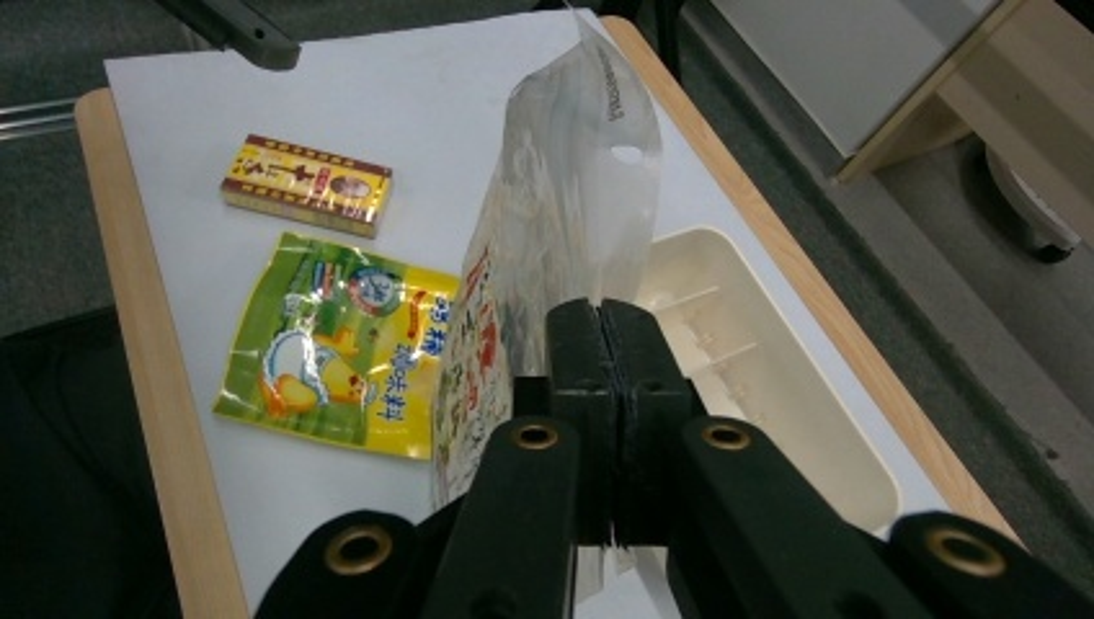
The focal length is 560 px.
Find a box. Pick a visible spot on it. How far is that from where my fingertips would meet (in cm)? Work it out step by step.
Where the fingertips would meet: pixel (589, 341), depth ≈ 11.2 cm
Box: pixel (290, 181), depth ≈ 44.4 cm
Ahead = object depth − fingertip depth = 44.4 − 11.2 = 33.2 cm
Right of the fingertips ≈ -21.2 cm
Down from the fingertips ≈ -10.8 cm
Distance = √(ahead² + right² + down²) = √(33.2² + (-21.2)² + (-10.8)²) = 40.8 cm
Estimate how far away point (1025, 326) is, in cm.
142.0
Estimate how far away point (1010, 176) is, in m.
1.528
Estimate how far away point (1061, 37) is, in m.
1.065
